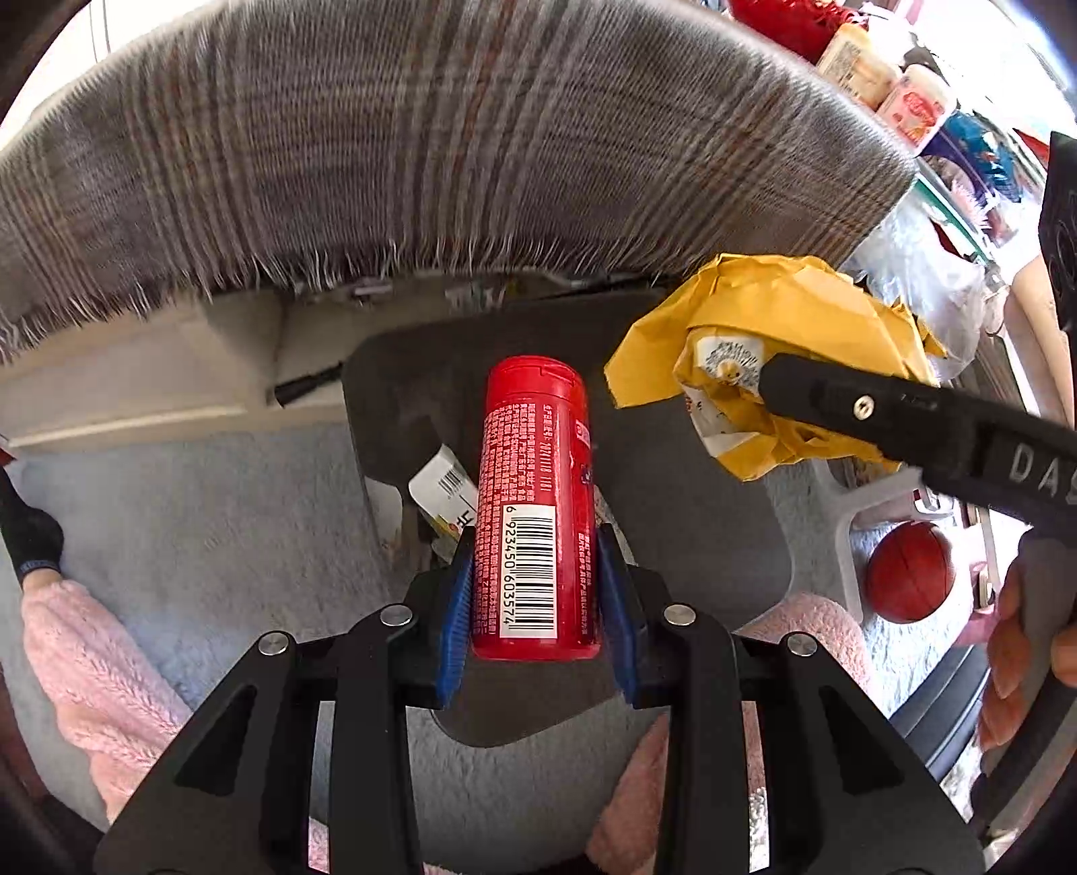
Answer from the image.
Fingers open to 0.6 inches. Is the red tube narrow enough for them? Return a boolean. false
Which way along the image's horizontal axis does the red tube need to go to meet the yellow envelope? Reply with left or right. right
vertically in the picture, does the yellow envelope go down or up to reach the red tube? down
